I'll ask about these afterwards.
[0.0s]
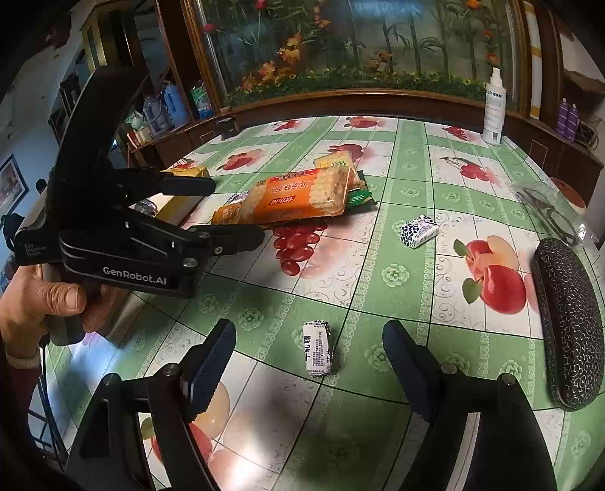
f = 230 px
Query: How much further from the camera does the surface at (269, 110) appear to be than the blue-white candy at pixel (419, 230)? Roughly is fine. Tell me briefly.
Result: Roughly 0.93 meters.
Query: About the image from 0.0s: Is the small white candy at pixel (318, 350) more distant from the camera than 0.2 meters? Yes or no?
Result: no
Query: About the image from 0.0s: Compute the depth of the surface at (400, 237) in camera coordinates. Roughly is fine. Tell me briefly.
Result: It's about 0.20 meters away.
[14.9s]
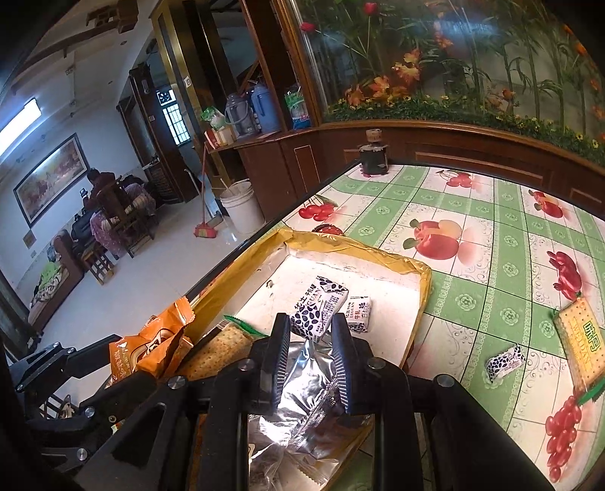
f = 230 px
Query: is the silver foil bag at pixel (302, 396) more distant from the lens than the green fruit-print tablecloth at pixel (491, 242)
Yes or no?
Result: no
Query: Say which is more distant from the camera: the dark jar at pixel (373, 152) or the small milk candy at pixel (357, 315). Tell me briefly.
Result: The dark jar sits farther back.
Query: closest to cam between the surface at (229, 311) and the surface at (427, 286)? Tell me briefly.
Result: Going with the surface at (427, 286).
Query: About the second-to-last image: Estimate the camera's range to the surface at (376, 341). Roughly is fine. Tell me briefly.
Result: I'd say 0.14 meters.
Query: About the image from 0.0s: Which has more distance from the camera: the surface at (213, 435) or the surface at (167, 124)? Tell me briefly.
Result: Looks like the surface at (167, 124).
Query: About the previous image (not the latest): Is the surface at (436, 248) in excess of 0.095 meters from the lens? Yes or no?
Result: yes
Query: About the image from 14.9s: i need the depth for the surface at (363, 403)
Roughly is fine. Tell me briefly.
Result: Maybe 0.06 meters.
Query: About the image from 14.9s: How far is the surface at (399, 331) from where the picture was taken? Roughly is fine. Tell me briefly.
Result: 0.19 meters or so.
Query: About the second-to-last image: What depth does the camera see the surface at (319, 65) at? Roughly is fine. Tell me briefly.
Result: I'd estimate 0.91 meters.
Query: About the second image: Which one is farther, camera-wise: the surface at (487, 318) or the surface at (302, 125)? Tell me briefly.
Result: The surface at (302, 125) lies farther out.
